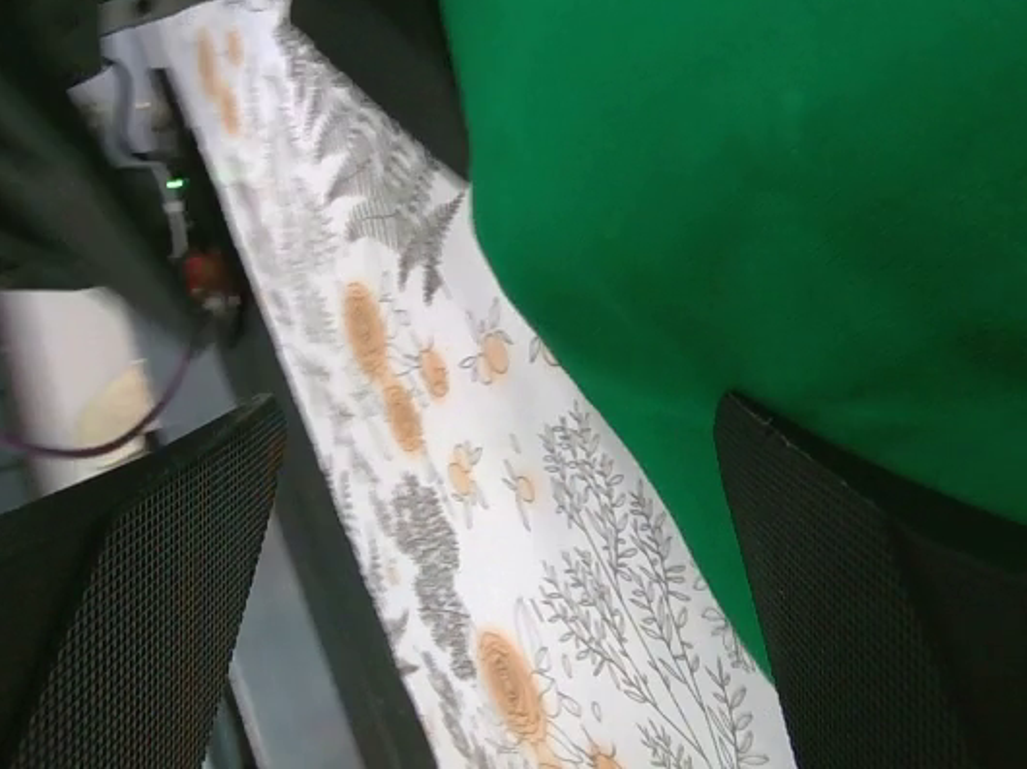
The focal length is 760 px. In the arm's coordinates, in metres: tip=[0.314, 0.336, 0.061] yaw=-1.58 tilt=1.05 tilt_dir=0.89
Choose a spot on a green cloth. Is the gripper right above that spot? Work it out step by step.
Green cloth: at (793, 90)
Where the gripper would land: (612, 377)
Offset right in the picture ≈ 0.041 m
Offset up in the picture ≈ 0.061 m
Picture right, in the arm's axes = (cos(yaw), sin(yaw)) = (cos(-1.58), sin(-1.58)) = (-0.009, -1.000)
Picture up, in the arm's axes = (-sin(yaw), cos(yaw)) = (1.000, -0.009)
Move = offset right × picture right + offset up × picture up = 0.041 × (-0.009, -1.000) + 0.061 × (1.000, -0.009) = (0.061, -0.042) m
New position = tip + move = (0.314, 0.336) + (0.061, -0.042) = (0.375, 0.294) m
Length of the move = √(0.061² + (-0.042)²) = 0.074 m
Lined up (within 0.02 m)? 0.074 ≥ 0.02, so no
